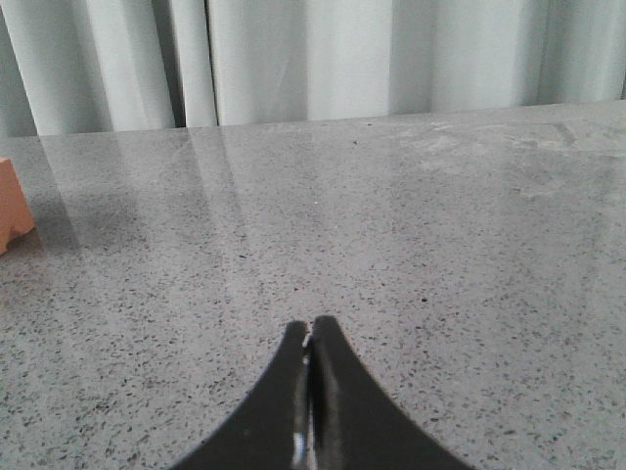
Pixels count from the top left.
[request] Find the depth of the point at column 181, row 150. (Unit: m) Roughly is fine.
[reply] 0.57
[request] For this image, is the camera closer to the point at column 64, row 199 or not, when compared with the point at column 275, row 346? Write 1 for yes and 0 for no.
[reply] 0
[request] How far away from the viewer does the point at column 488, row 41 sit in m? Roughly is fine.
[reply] 0.60
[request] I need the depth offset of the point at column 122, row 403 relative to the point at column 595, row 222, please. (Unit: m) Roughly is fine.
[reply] -0.12
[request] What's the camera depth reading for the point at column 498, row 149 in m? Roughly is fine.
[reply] 0.49
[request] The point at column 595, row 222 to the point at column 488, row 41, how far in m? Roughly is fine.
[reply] 0.35
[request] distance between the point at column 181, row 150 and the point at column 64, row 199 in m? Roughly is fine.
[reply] 0.15
